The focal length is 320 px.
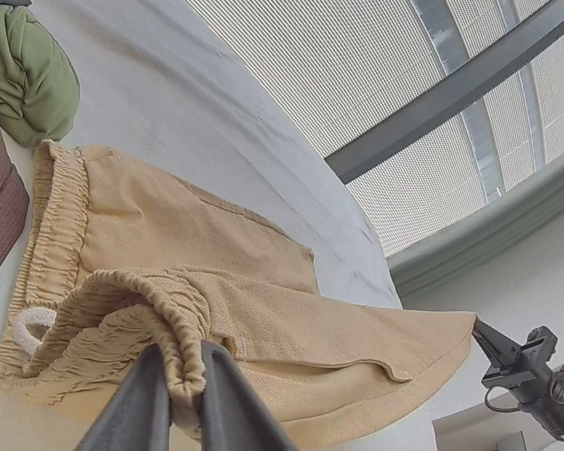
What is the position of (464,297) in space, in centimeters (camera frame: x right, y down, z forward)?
(115.4, 46.2, 199.6)

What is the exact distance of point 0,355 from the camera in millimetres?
119

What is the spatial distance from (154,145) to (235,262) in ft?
0.52

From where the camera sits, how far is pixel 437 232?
1.90 m

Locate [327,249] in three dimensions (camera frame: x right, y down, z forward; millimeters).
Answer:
(101, 52, 738)

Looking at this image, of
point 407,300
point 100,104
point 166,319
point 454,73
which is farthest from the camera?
point 407,300

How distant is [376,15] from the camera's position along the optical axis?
1.14m

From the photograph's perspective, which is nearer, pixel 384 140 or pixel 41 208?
pixel 41 208

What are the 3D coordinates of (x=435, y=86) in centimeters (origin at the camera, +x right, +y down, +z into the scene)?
(75.1, -60.9, 142.3)

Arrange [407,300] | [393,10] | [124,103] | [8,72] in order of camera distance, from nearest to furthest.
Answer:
[8,72] < [124,103] < [393,10] < [407,300]

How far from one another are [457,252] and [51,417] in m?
2.12

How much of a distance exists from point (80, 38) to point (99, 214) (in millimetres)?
257

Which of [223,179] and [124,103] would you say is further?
[223,179]

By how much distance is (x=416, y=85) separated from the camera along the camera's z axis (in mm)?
1406

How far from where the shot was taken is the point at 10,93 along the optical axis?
0.16 m

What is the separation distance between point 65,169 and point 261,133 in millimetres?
560

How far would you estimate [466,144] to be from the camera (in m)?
1.56

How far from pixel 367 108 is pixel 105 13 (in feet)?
4.23

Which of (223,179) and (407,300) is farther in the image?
(407,300)

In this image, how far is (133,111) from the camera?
32.2 centimetres

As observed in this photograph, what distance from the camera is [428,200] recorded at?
1.76 meters

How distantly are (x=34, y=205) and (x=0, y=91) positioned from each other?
0.298ft

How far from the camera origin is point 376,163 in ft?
5.01
